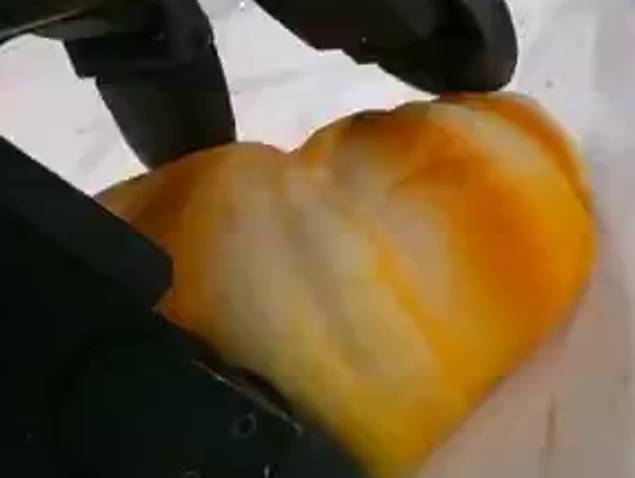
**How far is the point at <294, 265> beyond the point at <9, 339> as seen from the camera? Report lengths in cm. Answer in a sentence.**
Relative to the camera, the point at <294, 265> is deeper than the point at <9, 339> by 3.6 centimetres.

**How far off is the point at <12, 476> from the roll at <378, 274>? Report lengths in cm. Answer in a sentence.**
The vector from the roll at <378, 274> to the point at <12, 476> has a length of 5.6 centimetres.

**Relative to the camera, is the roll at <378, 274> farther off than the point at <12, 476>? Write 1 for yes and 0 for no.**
1

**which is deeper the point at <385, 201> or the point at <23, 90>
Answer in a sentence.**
Checking the point at <385, 201> against the point at <23, 90>, the farther from the camera turns out to be the point at <23, 90>.

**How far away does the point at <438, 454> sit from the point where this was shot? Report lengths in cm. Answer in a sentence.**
Measured from the camera, the point at <438, 454> is 13.9 centimetres away.

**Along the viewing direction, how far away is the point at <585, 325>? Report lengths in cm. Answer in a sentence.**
By my estimate, the point at <585, 325> is 14.6 centimetres from the camera.

